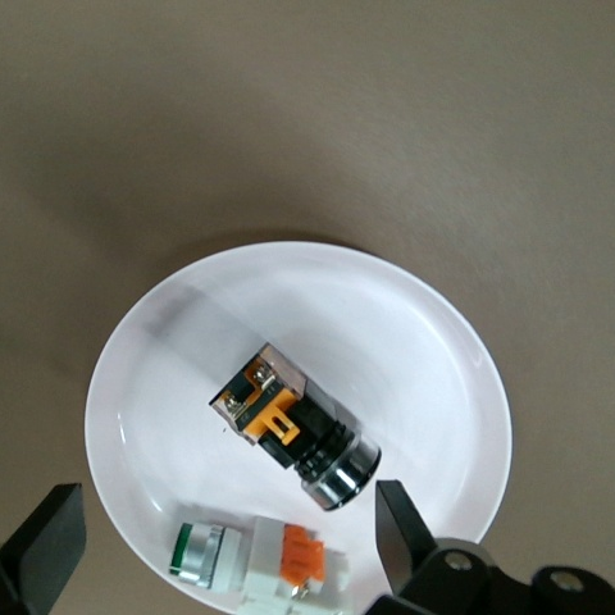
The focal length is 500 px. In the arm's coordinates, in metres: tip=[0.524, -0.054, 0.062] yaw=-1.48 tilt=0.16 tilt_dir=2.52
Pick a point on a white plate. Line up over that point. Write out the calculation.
White plate: pixel (411, 333)
Where the gripper would land: (243, 436)
Offset right in the picture ≈ 0.070 m
Offset up in the picture ≈ 0.036 m
Picture right, in the arm's axes = (cos(yaw), sin(yaw)) = (cos(-1.48), sin(-1.48)) = (0.091, -0.996)
Picture up, in the arm's axes = (-sin(yaw), cos(yaw)) = (0.996, 0.091)
Move = offset right · picture right + offset up · picture up = 0.070 · (0.091, -0.996) + 0.036 · (0.996, 0.091) = (0.042, -0.066) m
Goal = tip + move = (0.524, -0.054) + (0.042, -0.066) = (0.566, -0.120) m
Length of the move = √(0.042² + (-0.066)²) = 0.078 m
Lined up to begin with (within 0.02 m)? 0.078 ≥ 0.02, so no
